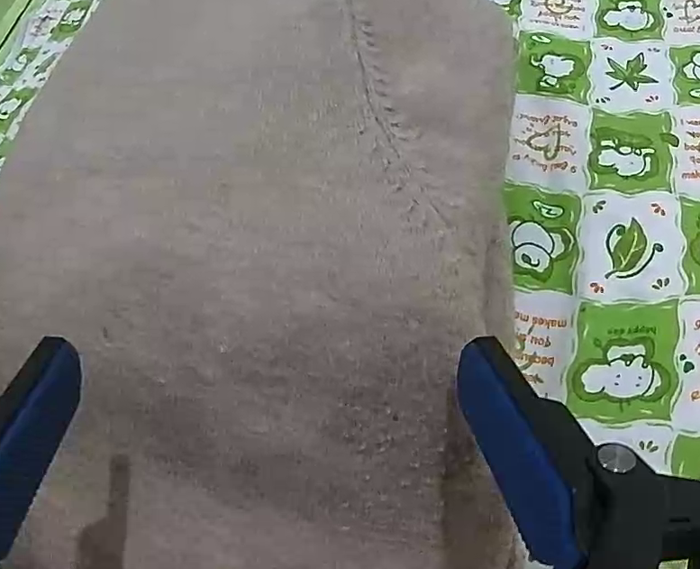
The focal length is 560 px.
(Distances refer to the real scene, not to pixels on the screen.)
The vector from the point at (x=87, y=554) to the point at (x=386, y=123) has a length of 17.1 centimetres.
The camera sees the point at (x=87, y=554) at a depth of 14.4 centimetres.
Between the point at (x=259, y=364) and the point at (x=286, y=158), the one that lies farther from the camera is the point at (x=286, y=158).
